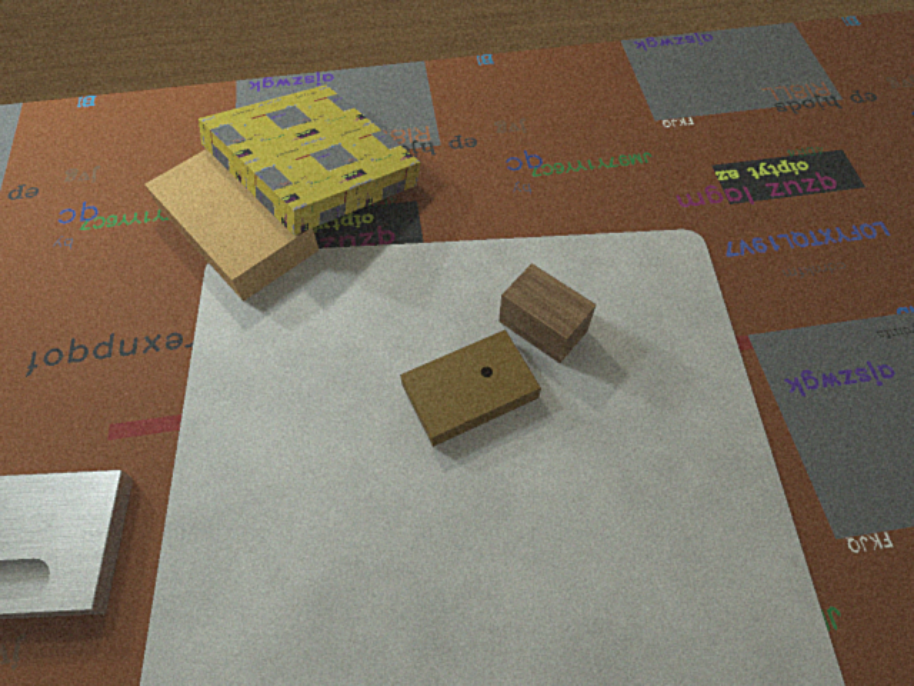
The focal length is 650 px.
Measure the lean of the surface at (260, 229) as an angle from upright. 90°
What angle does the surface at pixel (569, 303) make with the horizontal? 0°
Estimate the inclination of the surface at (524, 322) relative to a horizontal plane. 90°
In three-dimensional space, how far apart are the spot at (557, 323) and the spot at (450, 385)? 8 cm
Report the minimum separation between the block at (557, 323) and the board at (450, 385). 1 cm
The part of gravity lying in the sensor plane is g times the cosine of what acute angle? 61°
